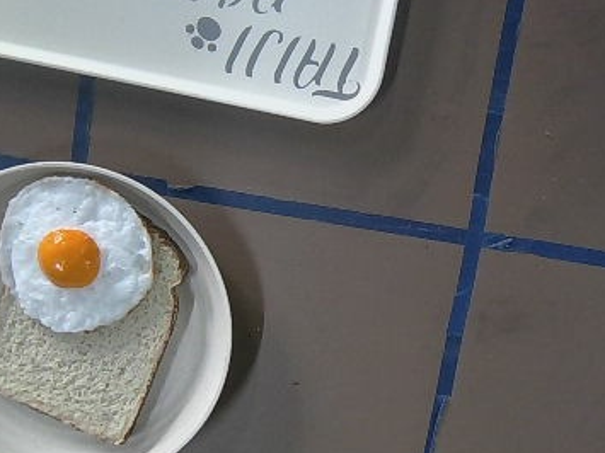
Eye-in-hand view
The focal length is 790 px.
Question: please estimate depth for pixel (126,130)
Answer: I'd say 0.490 metres.

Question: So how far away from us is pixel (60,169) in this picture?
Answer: Maybe 0.472 metres.

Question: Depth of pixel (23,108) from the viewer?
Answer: Estimated at 0.496 metres.

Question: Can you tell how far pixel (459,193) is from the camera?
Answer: 0.472 metres, roughly.

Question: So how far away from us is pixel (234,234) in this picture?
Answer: Close to 0.489 metres.

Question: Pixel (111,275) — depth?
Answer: Its depth is about 0.471 metres.

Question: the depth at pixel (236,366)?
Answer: It's 0.498 metres away.

